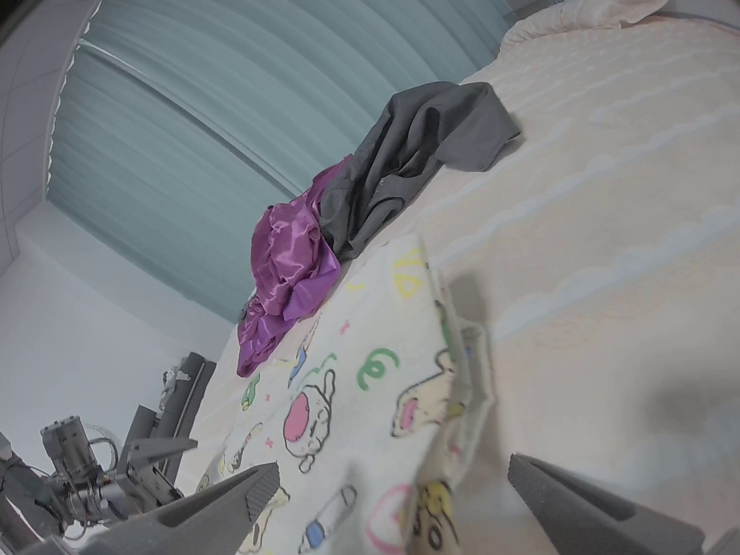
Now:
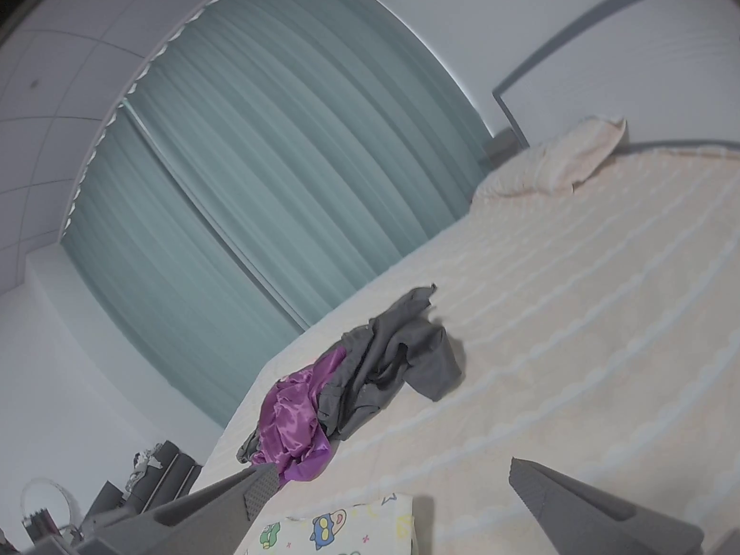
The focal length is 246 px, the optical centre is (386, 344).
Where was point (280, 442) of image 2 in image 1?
[276, 274]
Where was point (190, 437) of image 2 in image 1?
[211, 345]
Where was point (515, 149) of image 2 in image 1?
[546, 3]
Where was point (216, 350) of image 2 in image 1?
[225, 251]
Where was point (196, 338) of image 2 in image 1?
[202, 242]
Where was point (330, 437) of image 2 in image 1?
[339, 255]
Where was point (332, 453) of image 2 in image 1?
[343, 275]
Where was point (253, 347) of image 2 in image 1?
hidden
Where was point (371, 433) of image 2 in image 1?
[394, 231]
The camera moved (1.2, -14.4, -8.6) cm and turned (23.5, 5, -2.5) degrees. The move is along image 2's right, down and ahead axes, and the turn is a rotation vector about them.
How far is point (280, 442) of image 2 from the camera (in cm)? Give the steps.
Same point in image 1: (276, 274)
Lens distortion: too large to triangulate
Depth ≈ 39.2 cm
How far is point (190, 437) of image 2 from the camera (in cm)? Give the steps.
Same point in image 1: (211, 345)
Lens distortion: too large to triangulate
Depth ≈ 187.0 cm
